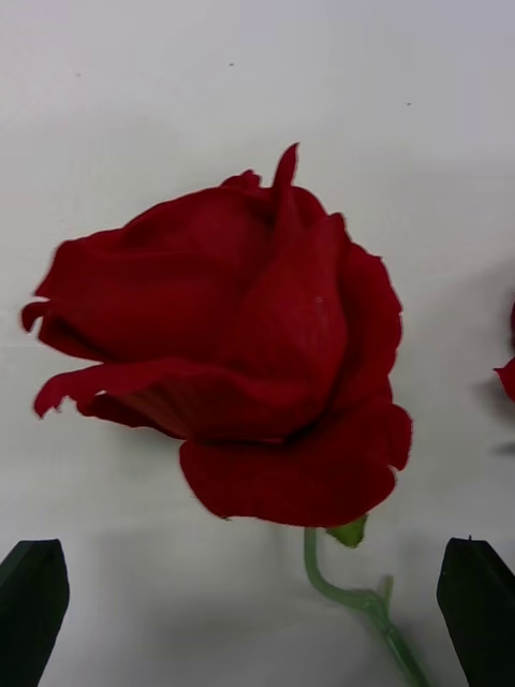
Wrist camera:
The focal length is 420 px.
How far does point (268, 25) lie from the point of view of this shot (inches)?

5.5 in

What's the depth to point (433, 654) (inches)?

5.9 in

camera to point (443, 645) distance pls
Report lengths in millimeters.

150 mm

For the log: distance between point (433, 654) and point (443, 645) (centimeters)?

0.5 cm

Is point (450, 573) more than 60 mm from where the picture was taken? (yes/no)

yes

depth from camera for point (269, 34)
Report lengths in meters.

0.140 m

